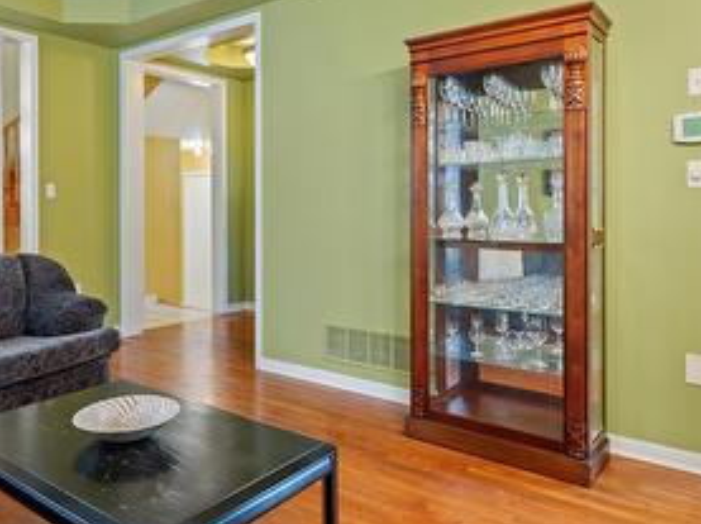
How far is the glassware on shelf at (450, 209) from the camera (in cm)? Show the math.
Edge pixels: (446, 189), (455, 238)
True size ≈ 25.3 cm
Size in the image = √((455 − 446)² + (238 − 189)²) = 50 px
Focal length ≈ 610 px
Depth = focal length × true size / size in the image = 610 × 25.3 / 50 = 308.7 cm
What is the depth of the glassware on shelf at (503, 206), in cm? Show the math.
Edge pixels: (506, 173), (500, 239)
True size ≈ 32.3 cm
Size in the image = √((506 − 500)² + (239 − 173)²) = 66 px
Depth = focal length × true size / size in the image = 610 × 32.3 / 66 = 298.5 cm
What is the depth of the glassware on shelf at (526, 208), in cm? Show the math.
Edge pixels: (524, 174), (528, 240)
True size ≈ 31.1 cm
Size in the image = √((528 − 524)² + (240 − 174)²) = 66 px
Depth = focal length × true size / size in the image = 610 × 31.1 / 66 = 287.4 cm
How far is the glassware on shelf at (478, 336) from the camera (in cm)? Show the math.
Edge pixels: (477, 313), (479, 359)
True size ≈ 23.1 cm
Size in the image = √((479 − 477)² + (359 − 313)²) = 46 px
Depth = focal length × true size / size in the image = 610 × 23.1 / 46 = 306.3 cm
